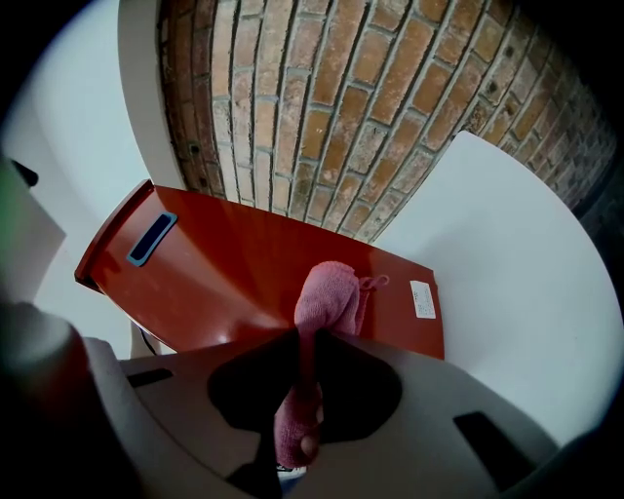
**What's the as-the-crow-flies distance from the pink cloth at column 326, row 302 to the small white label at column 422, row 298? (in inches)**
~6.0 inches.

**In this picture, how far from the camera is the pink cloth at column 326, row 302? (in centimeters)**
~10.3 centimeters.

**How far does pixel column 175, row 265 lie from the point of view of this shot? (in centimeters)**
~11.8 centimeters.

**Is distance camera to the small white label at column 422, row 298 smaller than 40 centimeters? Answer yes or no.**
Yes.

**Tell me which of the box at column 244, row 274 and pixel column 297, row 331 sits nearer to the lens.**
Pixel column 297, row 331.

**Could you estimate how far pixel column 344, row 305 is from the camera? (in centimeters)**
~10.7 centimeters.

